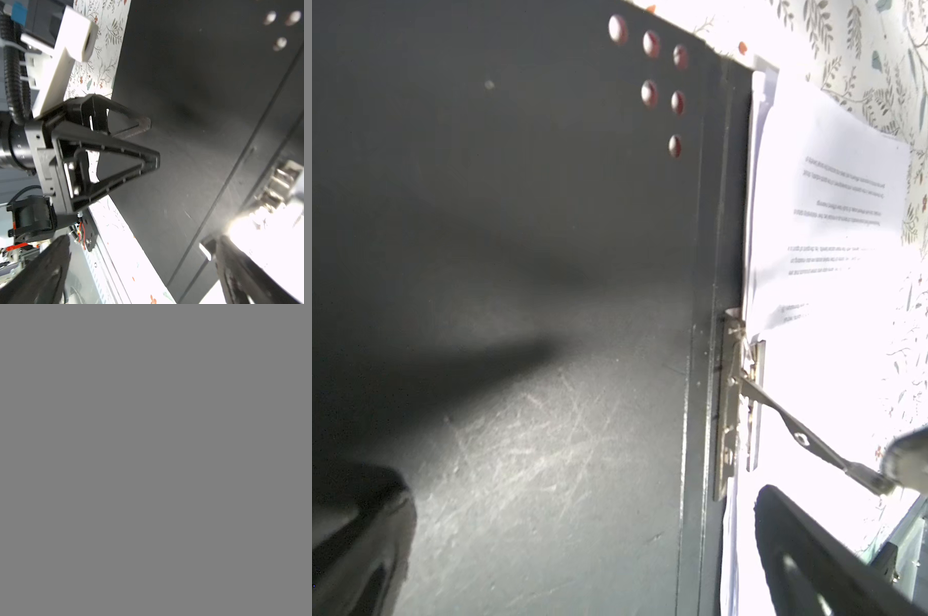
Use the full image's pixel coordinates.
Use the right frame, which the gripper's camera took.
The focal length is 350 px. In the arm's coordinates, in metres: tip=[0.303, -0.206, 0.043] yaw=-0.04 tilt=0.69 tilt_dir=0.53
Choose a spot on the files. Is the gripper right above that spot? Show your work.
Files: pixel (837, 213)
Spot straight below the gripper: (534, 462)
Gap right in the picture: about 0.227 m
Gap up in the picture: about 0.092 m
Picture right, in the arm's axes = (cos(yaw), sin(yaw)) = (cos(-0.04), sin(-0.04)) = (0.999, -0.040)
Picture up, in the arm's axes = (-sin(yaw), cos(yaw)) = (0.040, 0.999)
Move = gap right * picture right + gap up * picture up = 0.227 * (0.999, -0.040) + 0.092 * (0.040, 0.999) = (0.230, 0.083) m
Goal = tip + move = (0.303, -0.206) + (0.230, 0.083) = (0.533, -0.123) m
Length of the move = sqrt(0.230^2 + 0.083^2) = 0.245 m
Lined up (within 0.02 m)? 0.245 >= 0.02, so no
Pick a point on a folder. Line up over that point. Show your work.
Folder: pixel (464, 213)
Spot straight below the gripper: (534, 462)
Gap right in the picture: about -0.020 m
Gap up in the picture: about 0.075 m
Picture right, in the arm's axes = (cos(yaw), sin(yaw)) = (cos(-0.04), sin(-0.04)) = (0.999, -0.040)
Picture up, in the arm's axes = (-sin(yaw), cos(yaw)) = (0.040, 0.999)
Move = gap right * picture right + gap up * picture up = -0.020 * (0.999, -0.040) + 0.075 * (0.040, 0.999) = (-0.017, 0.076) m
Goal = tip + move = (0.303, -0.206) + (-0.017, 0.076) = (0.286, -0.130) m
Length of the move = sqrt((-0.017)^2 + 0.076^2) = 0.078 m
Already lined up (within 0.02 m)? 0.078 >= 0.02, so no
